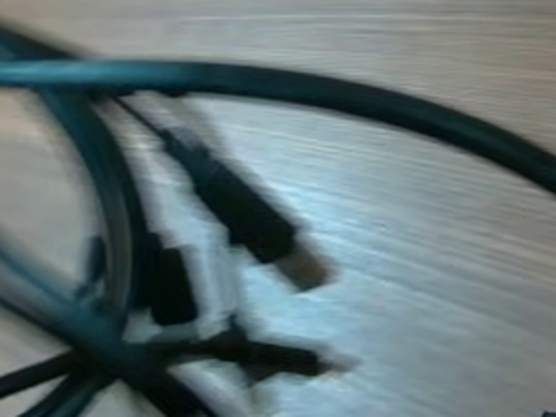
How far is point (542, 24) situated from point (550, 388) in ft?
0.494

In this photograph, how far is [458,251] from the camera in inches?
10.63

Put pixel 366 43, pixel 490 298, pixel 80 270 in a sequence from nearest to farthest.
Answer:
pixel 490 298 < pixel 366 43 < pixel 80 270

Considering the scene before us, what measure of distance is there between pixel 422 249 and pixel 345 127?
0.075m

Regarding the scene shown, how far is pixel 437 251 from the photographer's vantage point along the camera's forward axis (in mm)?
275

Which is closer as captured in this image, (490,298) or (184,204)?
(490,298)

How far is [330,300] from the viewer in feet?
0.947

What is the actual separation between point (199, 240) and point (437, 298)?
0.123m

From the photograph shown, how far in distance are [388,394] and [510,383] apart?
4.4 cm

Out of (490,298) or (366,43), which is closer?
(490,298)

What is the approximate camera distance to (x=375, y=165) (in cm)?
30.6

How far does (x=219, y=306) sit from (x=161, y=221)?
65 millimetres

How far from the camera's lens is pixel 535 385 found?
236 mm

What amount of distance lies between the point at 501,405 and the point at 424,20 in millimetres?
178

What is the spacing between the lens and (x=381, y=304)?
276mm

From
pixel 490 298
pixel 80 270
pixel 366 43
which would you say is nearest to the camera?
pixel 490 298

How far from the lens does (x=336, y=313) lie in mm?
285

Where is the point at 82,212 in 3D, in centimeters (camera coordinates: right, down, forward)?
(-11.2, 0.2, 39.1)

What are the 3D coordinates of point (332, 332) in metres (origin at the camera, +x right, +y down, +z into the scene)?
(0.022, 0.050, 0.282)

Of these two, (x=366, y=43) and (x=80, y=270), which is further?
(x=80, y=270)

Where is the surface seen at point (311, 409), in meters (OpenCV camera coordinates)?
(0.013, 0.078, 0.272)

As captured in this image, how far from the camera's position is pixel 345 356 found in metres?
0.275

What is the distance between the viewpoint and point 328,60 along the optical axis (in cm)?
34.6
